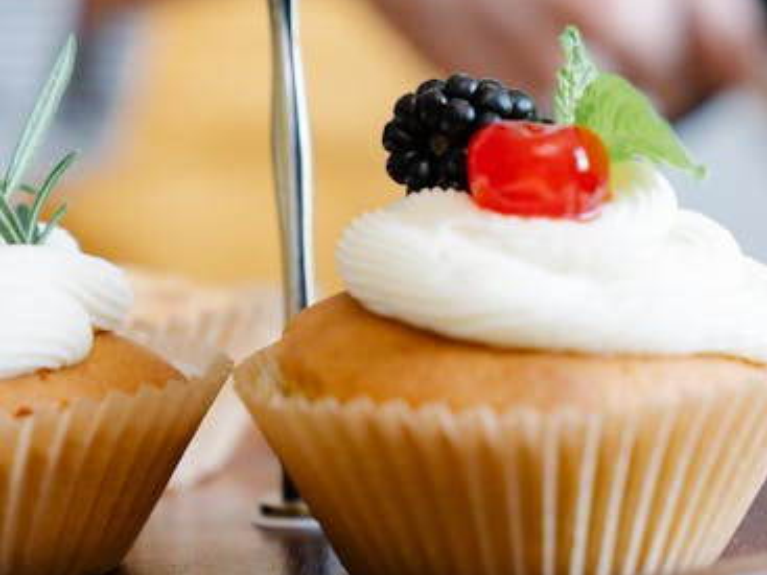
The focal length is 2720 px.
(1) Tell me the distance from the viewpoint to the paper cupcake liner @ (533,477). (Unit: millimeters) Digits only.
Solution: 313
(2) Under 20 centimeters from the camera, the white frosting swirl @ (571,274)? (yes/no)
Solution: no
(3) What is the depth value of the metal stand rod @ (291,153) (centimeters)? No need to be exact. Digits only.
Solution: 36
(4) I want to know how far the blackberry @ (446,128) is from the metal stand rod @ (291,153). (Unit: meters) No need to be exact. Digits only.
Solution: 0.04
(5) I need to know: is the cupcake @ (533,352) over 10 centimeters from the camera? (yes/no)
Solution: yes
